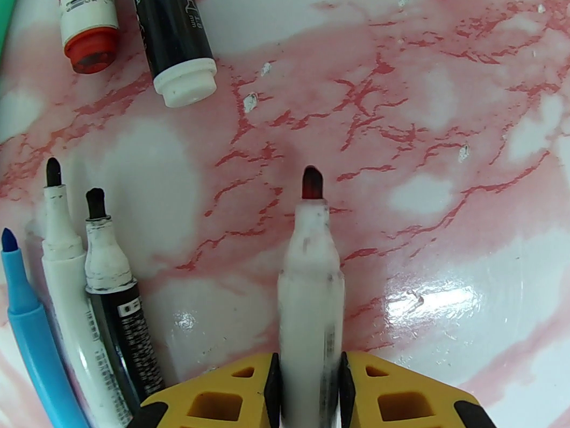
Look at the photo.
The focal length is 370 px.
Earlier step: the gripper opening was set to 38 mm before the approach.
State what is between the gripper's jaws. a white marker with its cap off
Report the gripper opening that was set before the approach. The gripper opening was set to 38 mm.
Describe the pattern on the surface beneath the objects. red and pink marble-like veins on white
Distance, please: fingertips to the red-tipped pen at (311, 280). roughly 2.9cm
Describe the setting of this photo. Several markers are lying on a glossy, marble-patterned surface.
